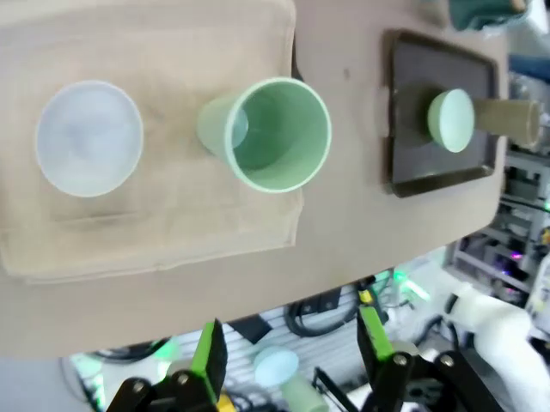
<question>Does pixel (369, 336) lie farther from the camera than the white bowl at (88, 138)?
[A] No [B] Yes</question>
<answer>A</answer>
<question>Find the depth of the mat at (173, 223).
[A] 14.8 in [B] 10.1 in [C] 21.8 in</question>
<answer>A</answer>
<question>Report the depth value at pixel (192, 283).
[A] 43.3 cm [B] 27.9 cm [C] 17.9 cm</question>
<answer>A</answer>
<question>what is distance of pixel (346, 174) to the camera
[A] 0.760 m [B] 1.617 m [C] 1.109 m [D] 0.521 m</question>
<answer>D</answer>
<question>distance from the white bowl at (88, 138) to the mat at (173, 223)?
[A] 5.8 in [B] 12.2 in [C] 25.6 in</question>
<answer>A</answer>
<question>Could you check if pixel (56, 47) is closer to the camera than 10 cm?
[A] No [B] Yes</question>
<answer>A</answer>
